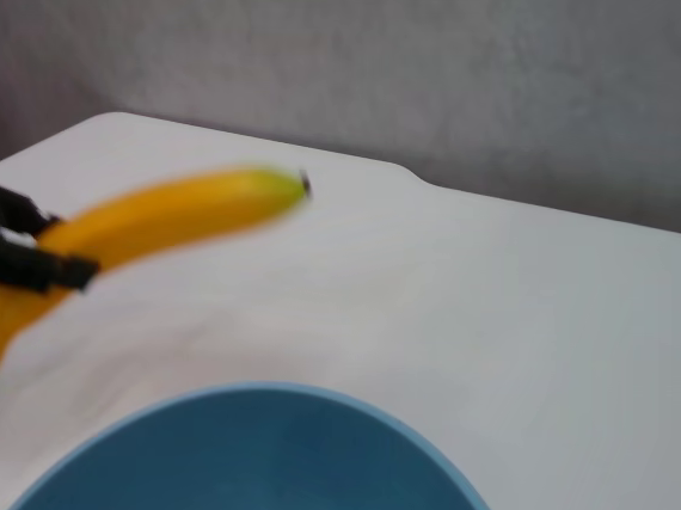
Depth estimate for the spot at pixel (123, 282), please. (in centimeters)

Approx. 53.3 centimeters.

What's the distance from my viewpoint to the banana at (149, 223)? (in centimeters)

Approx. 33.7 centimeters.

